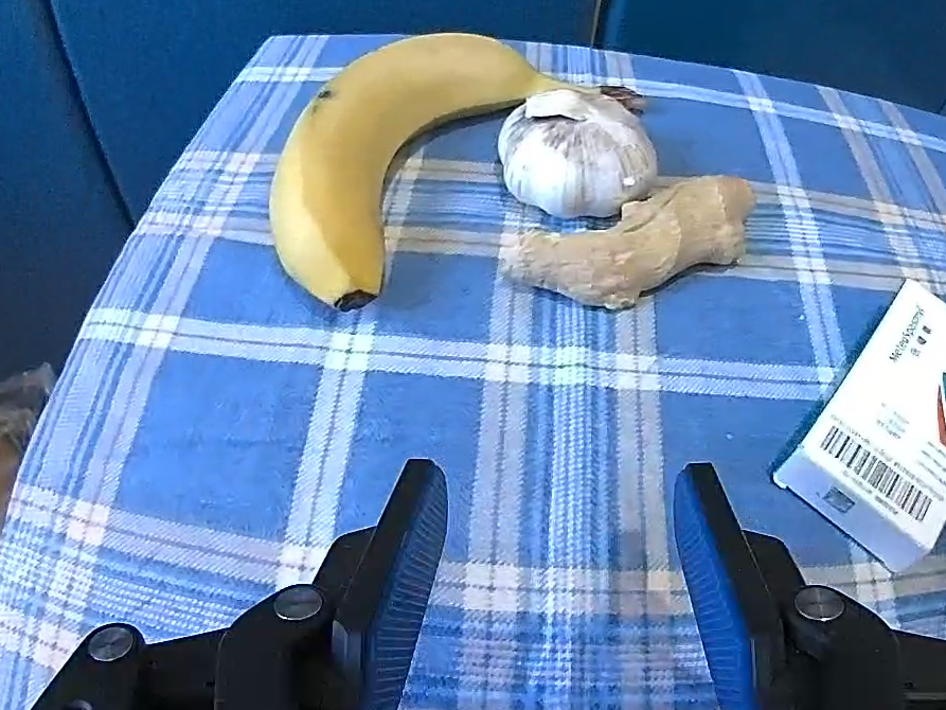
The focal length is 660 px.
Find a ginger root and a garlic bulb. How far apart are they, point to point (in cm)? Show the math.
Ginger root: pixel (635, 242), depth ≈ 20.3 cm
Garlic bulb: pixel (577, 154), depth ≈ 21.1 cm
Gap in the image plane ≈ 3.5 cm
Depth gap = 21.1 - 20.3 = 0.8 cm
Total distance = √(gap in the image plane² + depth gap²) = √(3.5² + 0.8²) = 3.6 cm
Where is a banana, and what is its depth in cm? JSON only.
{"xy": [358, 158], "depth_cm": 20.5}
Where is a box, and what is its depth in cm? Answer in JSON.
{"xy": [891, 425], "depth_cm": 17.0}
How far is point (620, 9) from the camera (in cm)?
44.4
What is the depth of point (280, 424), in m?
0.17
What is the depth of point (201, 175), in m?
0.23
